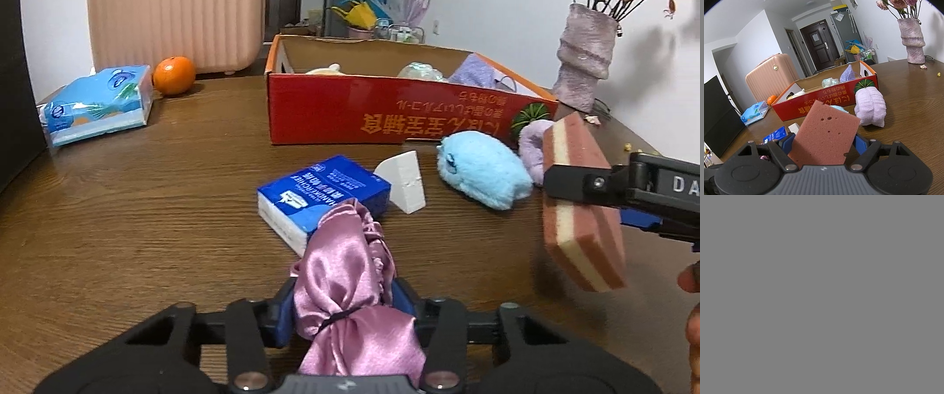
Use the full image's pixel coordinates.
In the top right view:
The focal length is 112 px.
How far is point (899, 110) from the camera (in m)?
0.212
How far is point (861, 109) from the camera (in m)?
0.187
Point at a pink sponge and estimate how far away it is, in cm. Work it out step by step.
Pixel: (825, 135)
Endpoints: (798, 130), (849, 150)
Apparent span = sqrt((849 - 798)^2 + (150 - 130)^2) = 55 px
Real span: about 6.2 cm
Distance = focal length * real span / apparent span = 112 * 6.2 / 55 = 12.6 cm
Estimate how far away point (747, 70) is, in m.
2.694
